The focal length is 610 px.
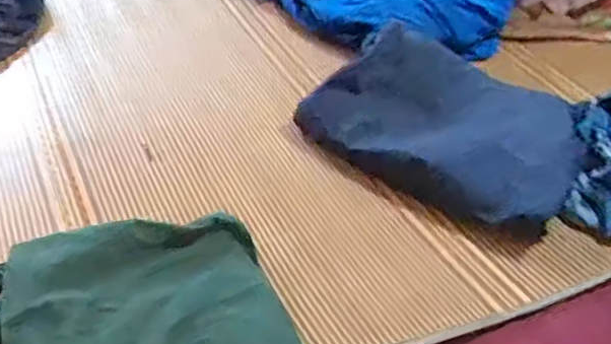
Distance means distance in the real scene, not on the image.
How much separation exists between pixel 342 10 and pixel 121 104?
374 mm

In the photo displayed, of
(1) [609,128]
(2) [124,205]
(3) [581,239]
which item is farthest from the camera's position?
(1) [609,128]

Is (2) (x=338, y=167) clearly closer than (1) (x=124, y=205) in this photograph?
No

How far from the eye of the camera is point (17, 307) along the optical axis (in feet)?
1.525

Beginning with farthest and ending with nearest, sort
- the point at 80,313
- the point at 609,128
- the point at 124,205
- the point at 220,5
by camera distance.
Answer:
the point at 220,5 > the point at 609,128 > the point at 124,205 > the point at 80,313

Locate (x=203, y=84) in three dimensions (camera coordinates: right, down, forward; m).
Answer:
(-0.139, -0.116, 0.810)

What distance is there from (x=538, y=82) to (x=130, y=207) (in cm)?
63.2

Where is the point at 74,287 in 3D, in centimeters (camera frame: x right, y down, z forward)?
(-19.7, 9.9, 49.4)

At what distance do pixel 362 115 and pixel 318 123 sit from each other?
0.055 meters

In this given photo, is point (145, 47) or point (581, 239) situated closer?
point (581, 239)

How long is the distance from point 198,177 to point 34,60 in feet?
1.002

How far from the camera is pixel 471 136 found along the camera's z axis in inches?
28.83

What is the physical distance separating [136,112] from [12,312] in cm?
33.1

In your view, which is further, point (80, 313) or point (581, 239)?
point (581, 239)

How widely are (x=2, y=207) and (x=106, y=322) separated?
0.195 meters

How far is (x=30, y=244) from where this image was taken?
49.8cm

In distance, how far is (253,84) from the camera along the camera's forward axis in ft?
2.721

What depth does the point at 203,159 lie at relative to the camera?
2.273ft

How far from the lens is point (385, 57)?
0.800 metres

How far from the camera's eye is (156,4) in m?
0.939

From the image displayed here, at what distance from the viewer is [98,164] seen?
65.3 cm

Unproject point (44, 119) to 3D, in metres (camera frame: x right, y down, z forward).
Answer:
(-0.312, -0.064, 0.690)

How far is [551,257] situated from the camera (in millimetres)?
668
